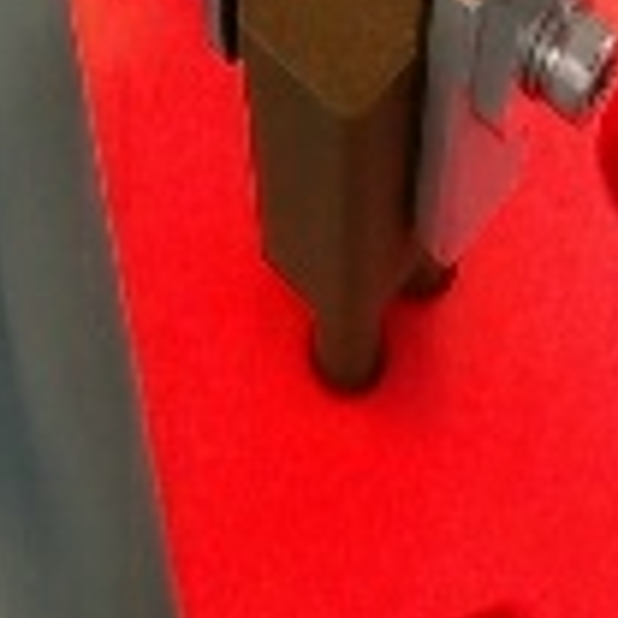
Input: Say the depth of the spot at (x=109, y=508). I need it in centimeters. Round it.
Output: Depth: 21 centimeters.
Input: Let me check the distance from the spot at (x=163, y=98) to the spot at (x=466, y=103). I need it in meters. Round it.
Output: Best guess: 0.09 meters.
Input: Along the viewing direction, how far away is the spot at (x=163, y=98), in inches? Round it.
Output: Looks like 7 inches.
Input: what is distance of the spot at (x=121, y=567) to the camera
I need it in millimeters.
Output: The camera is 207 millimeters from the spot at (x=121, y=567).
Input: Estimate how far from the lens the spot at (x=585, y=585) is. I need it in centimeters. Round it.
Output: The depth is 15 centimeters.
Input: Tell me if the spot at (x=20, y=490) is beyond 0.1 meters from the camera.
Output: yes
